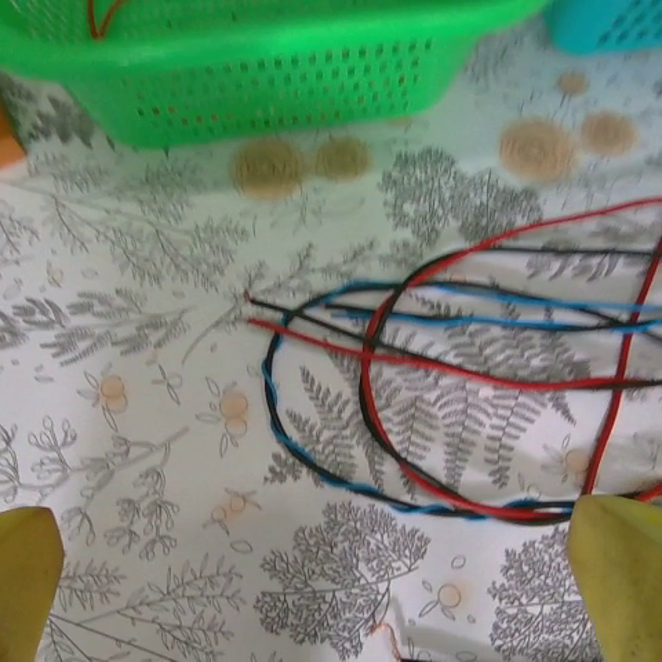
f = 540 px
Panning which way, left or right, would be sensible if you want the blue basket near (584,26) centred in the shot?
right
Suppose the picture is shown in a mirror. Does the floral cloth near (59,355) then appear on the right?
yes
